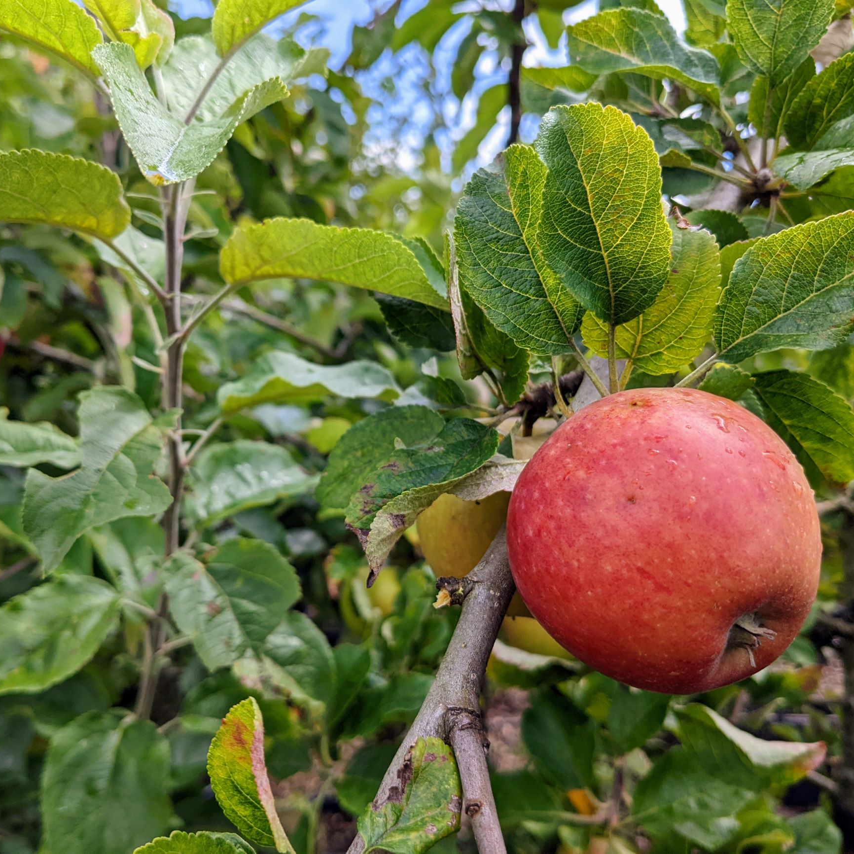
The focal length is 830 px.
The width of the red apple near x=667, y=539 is 7.3 cm.
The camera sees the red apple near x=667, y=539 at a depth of 19.7 cm.
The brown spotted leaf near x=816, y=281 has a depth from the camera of 21.3 cm.
